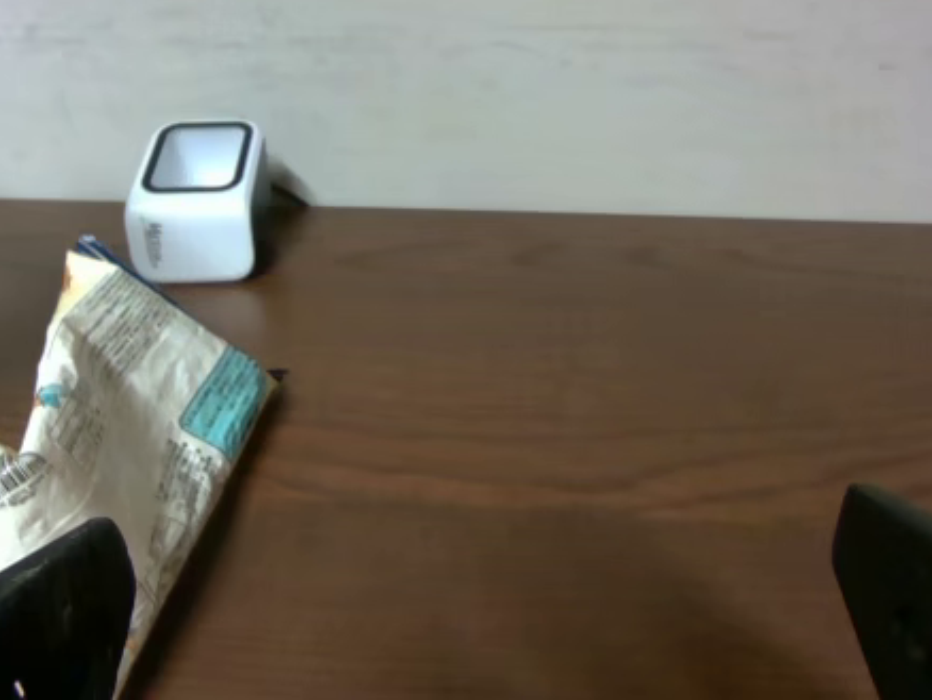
Would the hand remain short of the barcode at pixel [5, 473] following a 20 centimeters forward move along its axis? Write 1 for yes and 0 for no.
0
How far do the fingertips need to slide left or right to match up with the barcode at pixel [5, 473]? Use centimeters. Use signs: + is right.
-14.0
